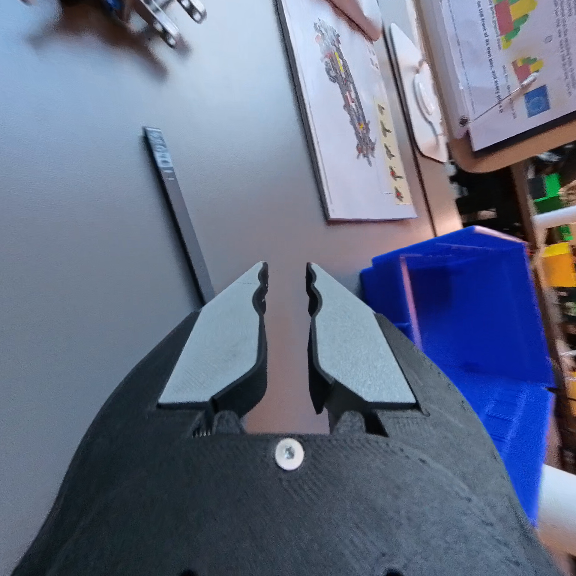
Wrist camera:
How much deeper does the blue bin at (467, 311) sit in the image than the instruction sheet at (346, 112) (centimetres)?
about 13.1 centimetres

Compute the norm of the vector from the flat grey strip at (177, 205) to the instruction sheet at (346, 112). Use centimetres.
about 23.8 centimetres

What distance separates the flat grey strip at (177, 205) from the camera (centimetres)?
about 14.1 centimetres

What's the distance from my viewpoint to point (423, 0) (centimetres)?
about 32.0 centimetres

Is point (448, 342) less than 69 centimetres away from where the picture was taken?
yes

